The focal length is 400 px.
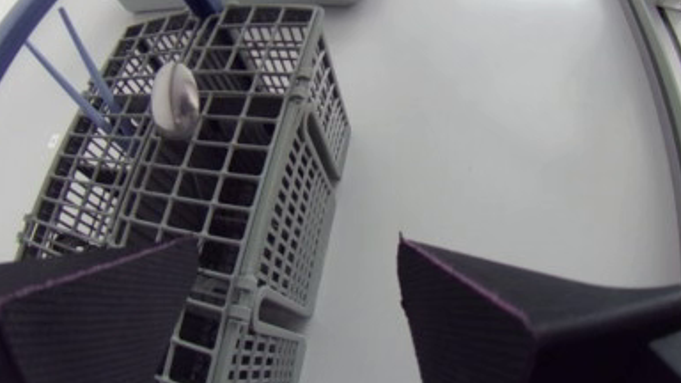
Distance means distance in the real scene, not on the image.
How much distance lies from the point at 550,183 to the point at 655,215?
9.2 centimetres

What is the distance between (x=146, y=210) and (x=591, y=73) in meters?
0.347

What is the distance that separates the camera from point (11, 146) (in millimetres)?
398

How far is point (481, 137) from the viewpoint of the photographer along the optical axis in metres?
0.286

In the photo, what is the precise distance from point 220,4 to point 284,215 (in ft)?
0.420

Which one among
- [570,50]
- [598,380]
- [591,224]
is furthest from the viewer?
[570,50]

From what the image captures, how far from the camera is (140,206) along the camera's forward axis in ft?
0.565

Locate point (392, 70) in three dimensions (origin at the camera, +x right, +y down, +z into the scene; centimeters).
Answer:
(4.5, -10.2, 32.8)

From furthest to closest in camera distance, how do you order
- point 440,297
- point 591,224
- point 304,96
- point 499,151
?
point 499,151 → point 591,224 → point 304,96 → point 440,297

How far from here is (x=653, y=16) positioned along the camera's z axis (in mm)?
254

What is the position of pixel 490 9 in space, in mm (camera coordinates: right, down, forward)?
(147, -170, 339)

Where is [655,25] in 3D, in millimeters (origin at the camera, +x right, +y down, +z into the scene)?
(280, -133, 250)

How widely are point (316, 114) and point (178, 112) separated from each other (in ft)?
0.239

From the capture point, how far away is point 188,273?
0.329ft

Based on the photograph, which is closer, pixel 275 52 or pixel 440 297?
pixel 440 297

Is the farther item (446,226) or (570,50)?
(570,50)

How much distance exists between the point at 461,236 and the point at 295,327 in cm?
12.4

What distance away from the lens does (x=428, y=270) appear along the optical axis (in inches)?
3.22

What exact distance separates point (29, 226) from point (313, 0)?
324mm

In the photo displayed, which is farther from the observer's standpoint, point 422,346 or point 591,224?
point 591,224

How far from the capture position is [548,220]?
25.0cm

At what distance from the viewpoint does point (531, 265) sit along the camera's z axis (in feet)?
0.790

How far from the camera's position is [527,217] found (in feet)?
0.836
